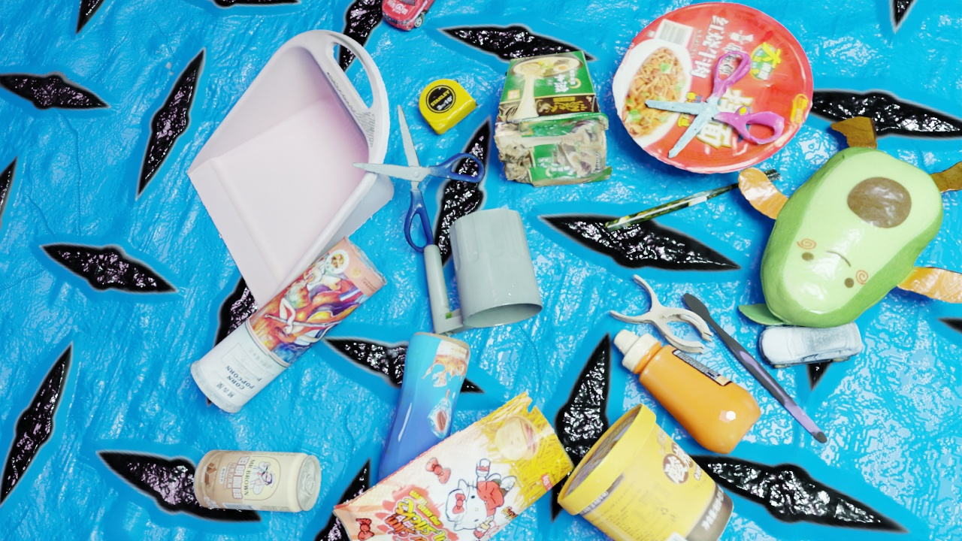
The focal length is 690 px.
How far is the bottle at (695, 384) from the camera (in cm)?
66.2
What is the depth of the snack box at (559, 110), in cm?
73.2
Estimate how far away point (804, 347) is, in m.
0.643
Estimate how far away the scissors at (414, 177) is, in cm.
72.9
